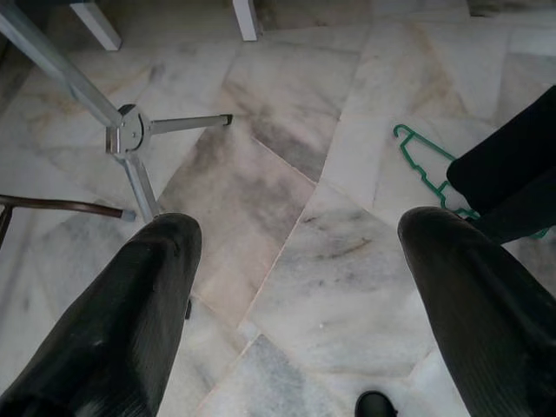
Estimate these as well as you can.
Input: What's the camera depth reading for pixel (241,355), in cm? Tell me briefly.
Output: The camera is separated from pixel (241,355) by 64.9cm.
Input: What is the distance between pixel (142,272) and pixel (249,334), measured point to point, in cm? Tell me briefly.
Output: Between pixel (142,272) and pixel (249,334), the distance is 63.3cm.
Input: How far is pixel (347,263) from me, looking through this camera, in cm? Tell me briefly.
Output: The depth at pixel (347,263) is 68.0cm.
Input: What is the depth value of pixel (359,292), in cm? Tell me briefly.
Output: Looking through the camera, pixel (359,292) is about 65.9cm away.
